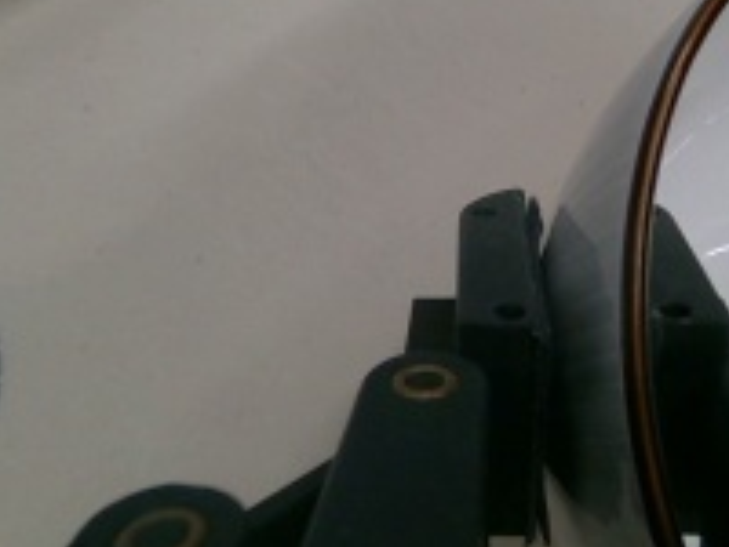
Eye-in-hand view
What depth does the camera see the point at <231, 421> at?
123 millimetres
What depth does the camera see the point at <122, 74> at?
132 millimetres
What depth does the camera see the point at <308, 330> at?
127 millimetres
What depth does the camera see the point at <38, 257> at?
124 millimetres
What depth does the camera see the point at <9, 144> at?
127 millimetres
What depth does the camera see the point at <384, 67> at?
140 millimetres
